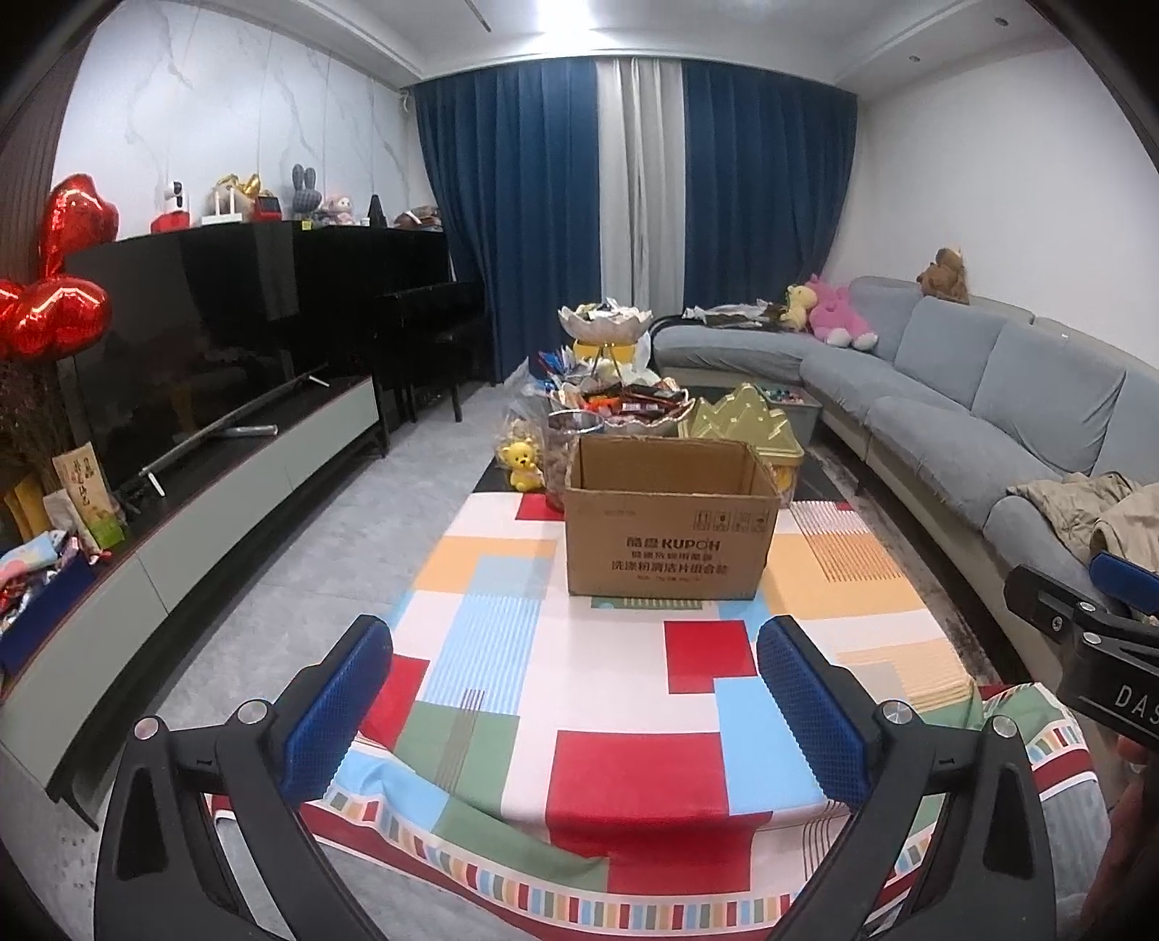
The width of the cardboard box seen at x=666, y=517 is 228 millimetres.
